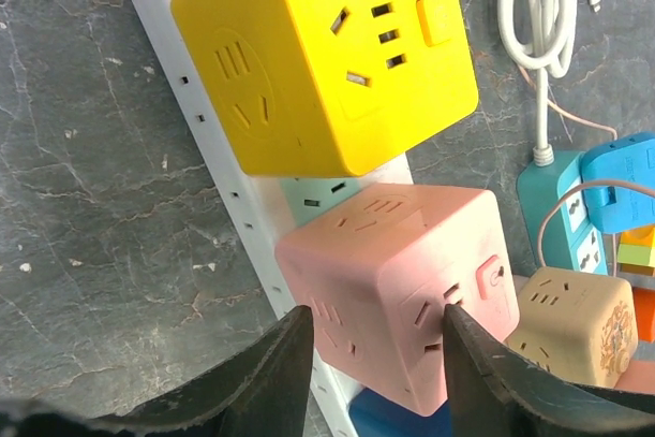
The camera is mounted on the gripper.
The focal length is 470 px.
Which vertical direction in the frame gets the blue adapter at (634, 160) over to the beige cube at (574, 335)?
Answer:
Down.
In the camera view, which way is the blue adapter from the white power strip: left or right?
Answer:
Right.
Someone wants to drag the beige cube at (574, 335) to the white power strip. Do they drag it right or left in the picture?
Answer:
Left.
Left or right: which way does the yellow cube at (338, 79) travel to reach the beige cube at (574, 335) in this shot?
Answer:
Right.
Toward the beige cube at (574, 335): does the white power strip go closer to the camera or farther from the camera?
Answer:
Farther.
The beige cube at (574, 335) is fixed in place. Closer to the camera or farther from it: which way does the yellow cube at (338, 79) have to go to reach it?
Answer:
Farther.
